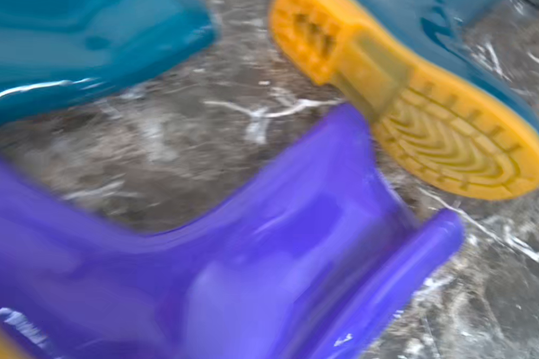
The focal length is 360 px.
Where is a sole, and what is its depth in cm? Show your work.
Position in the image: (458, 138)
Edges: (271, 6), (531, 190)
Apparent span = √((531 − 271)² + (190 − 6)²) = 319 px
Actual span ≈ 24.3 cm
Distance from the camera = focal length × actual span ÷ apparent span = 360 × 24.3 ÷ 319 = 27.4 cm
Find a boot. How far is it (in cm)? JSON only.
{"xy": [368, 19], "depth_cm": 27.4}
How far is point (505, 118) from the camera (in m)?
0.243
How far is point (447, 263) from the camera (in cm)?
30.4
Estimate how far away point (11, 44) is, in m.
0.225
